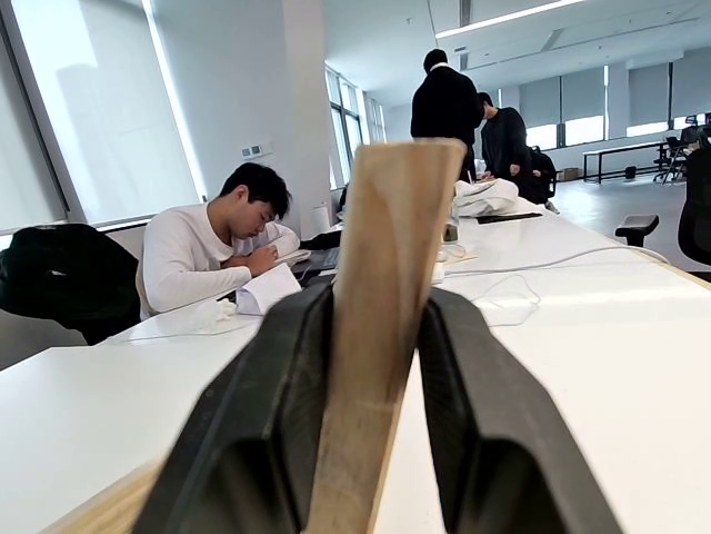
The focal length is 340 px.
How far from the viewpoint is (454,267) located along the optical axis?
2.319ft

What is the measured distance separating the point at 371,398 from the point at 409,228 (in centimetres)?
4.4

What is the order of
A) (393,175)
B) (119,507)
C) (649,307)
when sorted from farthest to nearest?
1. (649,307)
2. (119,507)
3. (393,175)

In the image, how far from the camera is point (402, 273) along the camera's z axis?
8.0cm

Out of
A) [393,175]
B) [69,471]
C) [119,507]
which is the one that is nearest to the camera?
[393,175]

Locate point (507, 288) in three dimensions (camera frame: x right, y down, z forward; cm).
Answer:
(24.0, 1.0, 55.7)

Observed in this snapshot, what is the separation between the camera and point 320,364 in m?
0.08

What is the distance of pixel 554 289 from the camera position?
51.9 cm

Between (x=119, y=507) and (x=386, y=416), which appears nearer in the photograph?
(x=386, y=416)

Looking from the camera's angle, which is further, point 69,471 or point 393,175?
point 69,471

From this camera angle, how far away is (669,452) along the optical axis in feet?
0.77

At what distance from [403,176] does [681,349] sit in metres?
0.41

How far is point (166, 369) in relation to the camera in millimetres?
502

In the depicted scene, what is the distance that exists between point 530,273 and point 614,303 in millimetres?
164

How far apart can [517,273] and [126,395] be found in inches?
25.23

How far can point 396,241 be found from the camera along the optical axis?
0.08 metres

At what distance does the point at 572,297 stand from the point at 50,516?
2.055 feet

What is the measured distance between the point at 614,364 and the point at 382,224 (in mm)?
366

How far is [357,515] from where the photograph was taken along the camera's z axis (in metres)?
0.09

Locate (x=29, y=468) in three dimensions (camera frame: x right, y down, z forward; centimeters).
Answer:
(-34.5, 19.3, 34.3)

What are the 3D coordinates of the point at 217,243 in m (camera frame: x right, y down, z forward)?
(-0.435, -0.120, 1.019)

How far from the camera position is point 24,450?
0.38m

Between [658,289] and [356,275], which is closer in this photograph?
[356,275]
